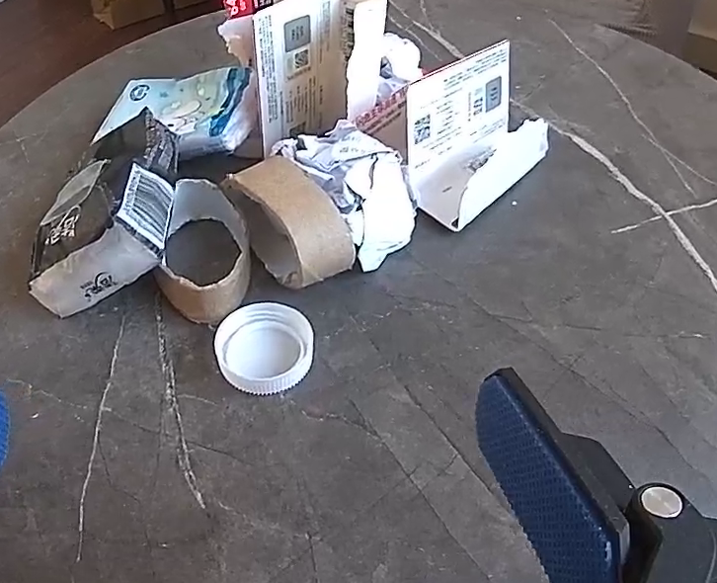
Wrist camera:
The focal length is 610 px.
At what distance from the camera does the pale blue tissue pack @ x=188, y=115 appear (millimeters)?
The camera is 257 millimeters from the pale blue tissue pack @ x=188, y=115.
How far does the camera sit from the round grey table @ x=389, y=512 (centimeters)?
Somewhere near 16.3 centimeters.
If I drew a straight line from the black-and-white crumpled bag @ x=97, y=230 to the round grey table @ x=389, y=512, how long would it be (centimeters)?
roughly 12.1 centimeters
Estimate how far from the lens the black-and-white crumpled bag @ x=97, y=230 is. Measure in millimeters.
The camera is 174 millimeters from the black-and-white crumpled bag @ x=97, y=230.
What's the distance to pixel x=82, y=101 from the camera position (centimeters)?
Its depth is about 30.6 centimeters.
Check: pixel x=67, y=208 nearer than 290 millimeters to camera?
Yes.
